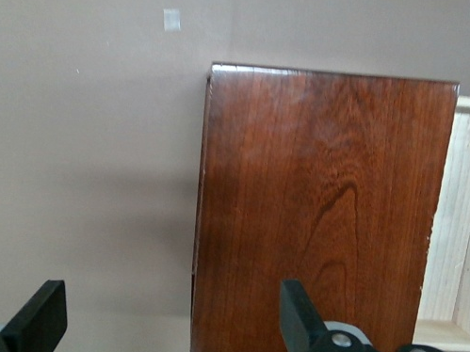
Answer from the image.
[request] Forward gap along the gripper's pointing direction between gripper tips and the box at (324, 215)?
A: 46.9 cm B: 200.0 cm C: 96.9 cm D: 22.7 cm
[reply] D
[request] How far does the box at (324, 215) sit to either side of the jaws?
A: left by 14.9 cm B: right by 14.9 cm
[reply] B
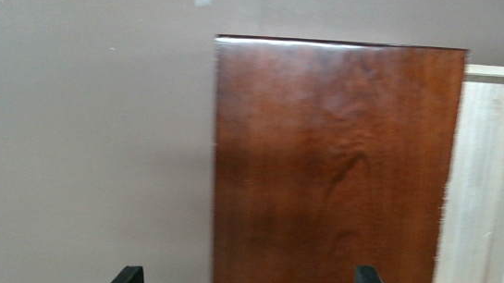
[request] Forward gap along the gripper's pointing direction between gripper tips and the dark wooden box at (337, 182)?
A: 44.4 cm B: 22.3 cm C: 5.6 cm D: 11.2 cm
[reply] B
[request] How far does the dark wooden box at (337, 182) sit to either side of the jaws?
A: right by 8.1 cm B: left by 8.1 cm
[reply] A
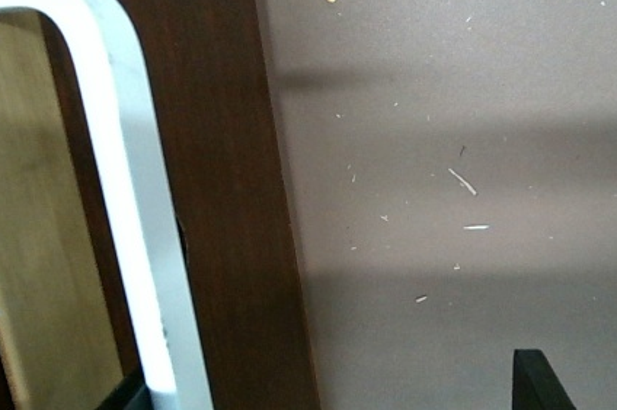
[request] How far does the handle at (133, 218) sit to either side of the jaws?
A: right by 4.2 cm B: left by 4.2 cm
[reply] B
